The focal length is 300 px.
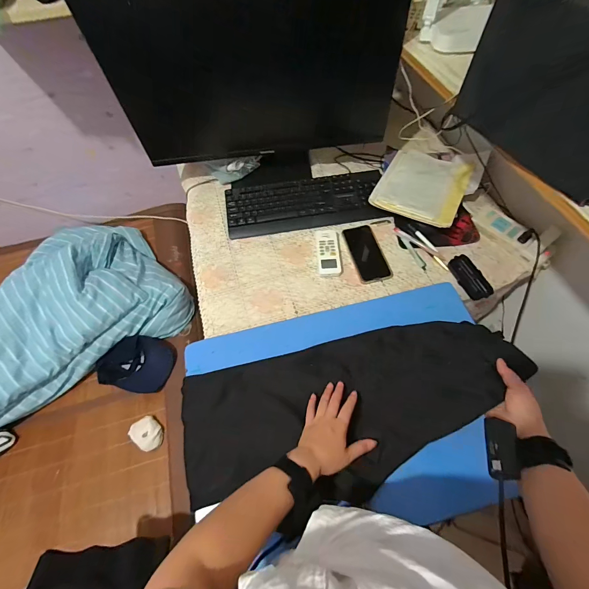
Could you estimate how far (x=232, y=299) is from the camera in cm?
71.2

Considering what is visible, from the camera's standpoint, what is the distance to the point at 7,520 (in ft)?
2.62

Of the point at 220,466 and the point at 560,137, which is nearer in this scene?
the point at 560,137

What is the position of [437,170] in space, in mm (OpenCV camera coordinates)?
(395, -340, 837)

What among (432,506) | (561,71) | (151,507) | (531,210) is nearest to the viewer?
(561,71)

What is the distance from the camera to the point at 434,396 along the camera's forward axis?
0.51m

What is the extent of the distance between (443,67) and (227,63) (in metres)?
0.49

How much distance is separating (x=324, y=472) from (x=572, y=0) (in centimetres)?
64.8

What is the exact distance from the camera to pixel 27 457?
891 millimetres

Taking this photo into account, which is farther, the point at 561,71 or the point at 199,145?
the point at 199,145

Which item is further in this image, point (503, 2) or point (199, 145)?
point (199, 145)

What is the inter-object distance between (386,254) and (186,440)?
23.52 inches

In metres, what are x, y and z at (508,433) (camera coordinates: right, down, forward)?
(0.279, 0.181, 0.396)

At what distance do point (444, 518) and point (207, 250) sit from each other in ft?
2.32

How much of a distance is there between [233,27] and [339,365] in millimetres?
785

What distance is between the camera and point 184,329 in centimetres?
105.1

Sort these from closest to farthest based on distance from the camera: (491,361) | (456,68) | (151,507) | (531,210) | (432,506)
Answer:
(432,506) → (491,361) → (456,68) → (531,210) → (151,507)

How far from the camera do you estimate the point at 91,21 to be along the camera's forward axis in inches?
22.52

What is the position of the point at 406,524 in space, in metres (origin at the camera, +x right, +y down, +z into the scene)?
(0.105, 0.216, 0.286)

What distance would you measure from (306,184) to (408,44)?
36.4 cm

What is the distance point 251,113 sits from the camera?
0.82 metres

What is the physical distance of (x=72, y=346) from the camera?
2.988 feet

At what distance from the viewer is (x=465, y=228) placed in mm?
786
